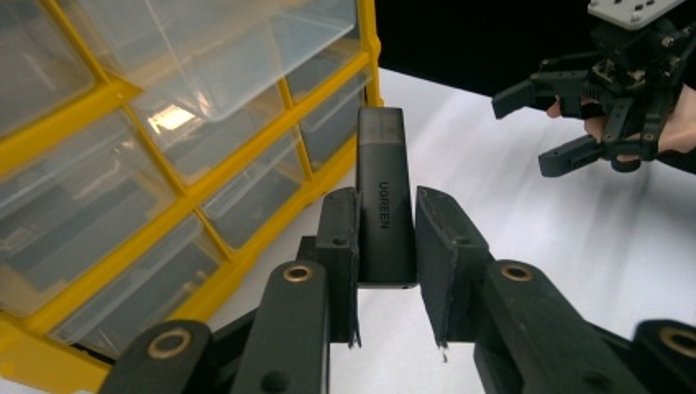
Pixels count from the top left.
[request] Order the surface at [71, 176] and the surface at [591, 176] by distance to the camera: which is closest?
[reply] The surface at [71, 176]
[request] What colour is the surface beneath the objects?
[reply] White
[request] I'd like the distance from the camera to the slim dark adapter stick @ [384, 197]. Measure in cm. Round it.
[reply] About 9 cm
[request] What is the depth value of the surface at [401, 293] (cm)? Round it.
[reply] About 33 cm
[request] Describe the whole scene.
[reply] A dark gripper holds a slim, dark stick-shaped device marked UGREEN between its two jaws. On the left is a yellow organizer with clear plastic drawers, one of which appears to be pulled open. At the upper right, a person's hand is visible behind another dark gripper, above a white surface.
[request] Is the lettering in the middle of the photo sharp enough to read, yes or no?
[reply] Yes
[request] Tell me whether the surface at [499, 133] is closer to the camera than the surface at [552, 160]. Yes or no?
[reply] No
